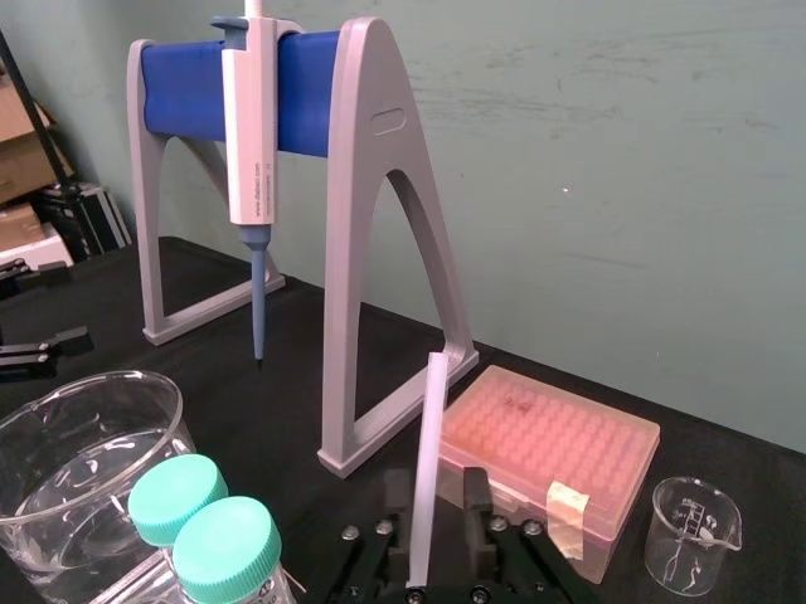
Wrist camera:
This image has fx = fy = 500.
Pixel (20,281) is 13 cm above the table.
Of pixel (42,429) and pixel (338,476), pixel (42,429) is higher.
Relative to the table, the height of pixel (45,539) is 10 cm.
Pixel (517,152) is 10 cm above the table.
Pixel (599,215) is 3 cm above the table.
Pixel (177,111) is 22 cm above the table.
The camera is 27 cm above the table.
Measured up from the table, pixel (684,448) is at 0 cm.
